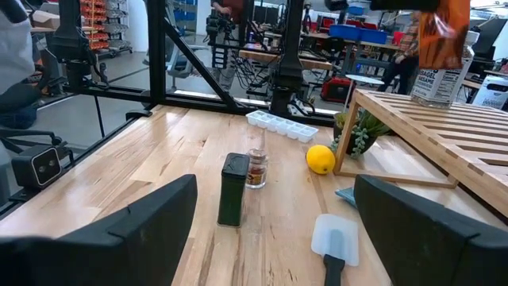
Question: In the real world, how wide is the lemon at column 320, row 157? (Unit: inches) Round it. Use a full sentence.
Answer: The real-world width of the lemon at column 320, row 157 is close to 2 inches.

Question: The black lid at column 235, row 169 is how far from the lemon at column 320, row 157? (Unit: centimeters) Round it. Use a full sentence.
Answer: Between the lemon at column 320, row 157 and the black lid at column 235, row 169, the distance is 22 centimeters.

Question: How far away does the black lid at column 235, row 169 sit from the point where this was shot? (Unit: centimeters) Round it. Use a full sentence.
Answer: The black lid at column 235, row 169 sits 32 centimeters from the camera.

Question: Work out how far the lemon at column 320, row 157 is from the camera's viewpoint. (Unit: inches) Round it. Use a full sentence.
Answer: From where the picture was taken, the lemon at column 320, row 157 is about 19 inches away.

